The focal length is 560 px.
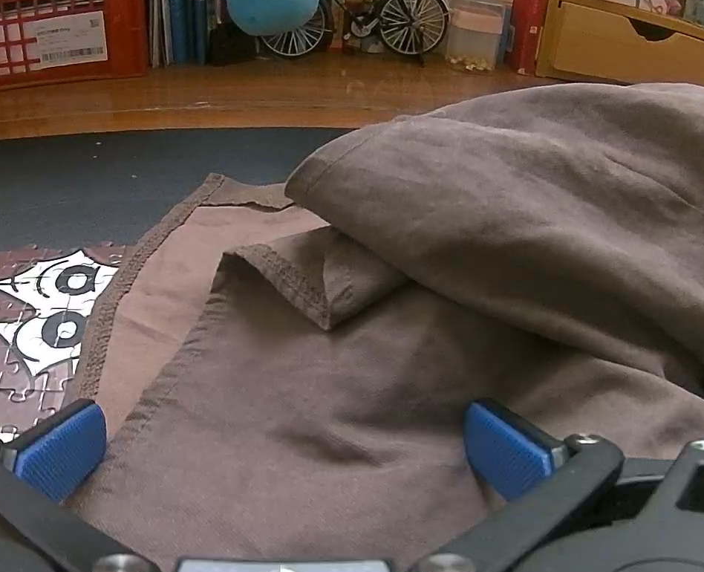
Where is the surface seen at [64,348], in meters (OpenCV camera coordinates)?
(-0.097, 0.022, 0.171)

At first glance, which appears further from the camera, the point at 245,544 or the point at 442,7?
the point at 442,7

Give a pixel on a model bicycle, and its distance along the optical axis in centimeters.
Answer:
(374, 9), 44.3 centimeters

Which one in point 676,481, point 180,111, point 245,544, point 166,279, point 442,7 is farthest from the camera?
point 442,7

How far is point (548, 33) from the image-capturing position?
0.47 metres

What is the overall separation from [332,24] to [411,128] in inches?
13.45

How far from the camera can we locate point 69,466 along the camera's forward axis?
0.367 ft

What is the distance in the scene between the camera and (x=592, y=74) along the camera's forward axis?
0.49 metres

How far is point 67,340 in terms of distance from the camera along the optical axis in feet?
0.57

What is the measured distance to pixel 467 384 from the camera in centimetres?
15.2

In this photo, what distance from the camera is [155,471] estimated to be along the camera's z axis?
0.13m

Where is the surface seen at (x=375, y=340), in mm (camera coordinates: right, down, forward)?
(7, 15, 157)

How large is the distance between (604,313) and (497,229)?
4.0 centimetres

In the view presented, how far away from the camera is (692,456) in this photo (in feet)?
0.28

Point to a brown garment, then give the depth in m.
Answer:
[582,209], 0.156 m

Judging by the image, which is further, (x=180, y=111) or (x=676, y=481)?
(x=180, y=111)

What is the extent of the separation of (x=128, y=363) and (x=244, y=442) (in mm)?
51

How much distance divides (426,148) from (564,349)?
0.07 metres

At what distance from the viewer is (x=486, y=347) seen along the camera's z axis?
154 millimetres
